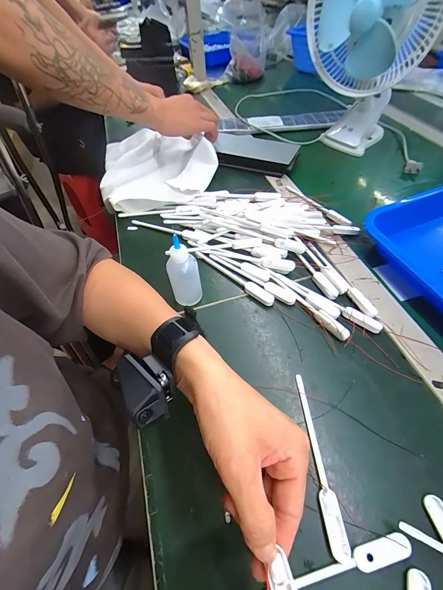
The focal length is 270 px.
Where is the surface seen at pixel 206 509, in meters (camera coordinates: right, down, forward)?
(-0.013, 0.186, 0.230)

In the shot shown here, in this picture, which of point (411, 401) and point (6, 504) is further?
point (411, 401)

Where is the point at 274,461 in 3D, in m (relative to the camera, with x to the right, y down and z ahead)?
(0.035, 0.112, 0.179)

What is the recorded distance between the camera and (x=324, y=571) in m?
0.202

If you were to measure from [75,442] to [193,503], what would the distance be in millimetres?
121

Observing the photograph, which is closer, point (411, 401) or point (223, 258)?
point (411, 401)

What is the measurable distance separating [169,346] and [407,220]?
413 millimetres

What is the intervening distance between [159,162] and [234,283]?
37.7cm

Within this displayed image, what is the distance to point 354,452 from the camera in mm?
252

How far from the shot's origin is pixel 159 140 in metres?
0.570

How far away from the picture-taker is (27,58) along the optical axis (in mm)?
286

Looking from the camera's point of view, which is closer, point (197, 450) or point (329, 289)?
point (197, 450)

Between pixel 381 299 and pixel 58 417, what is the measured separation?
1.259ft

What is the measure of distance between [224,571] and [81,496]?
141 millimetres

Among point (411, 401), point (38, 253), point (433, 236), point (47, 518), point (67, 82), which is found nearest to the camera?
point (47, 518)

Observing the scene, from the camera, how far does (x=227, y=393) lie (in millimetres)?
189

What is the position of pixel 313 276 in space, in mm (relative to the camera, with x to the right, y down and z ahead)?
(127, -26, 370)

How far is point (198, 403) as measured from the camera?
7.48 inches

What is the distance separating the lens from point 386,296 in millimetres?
352

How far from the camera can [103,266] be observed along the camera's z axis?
31.2cm

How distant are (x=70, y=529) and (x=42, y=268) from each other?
22.8cm

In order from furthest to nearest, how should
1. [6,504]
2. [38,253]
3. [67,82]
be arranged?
[67,82], [38,253], [6,504]

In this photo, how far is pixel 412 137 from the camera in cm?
61.8
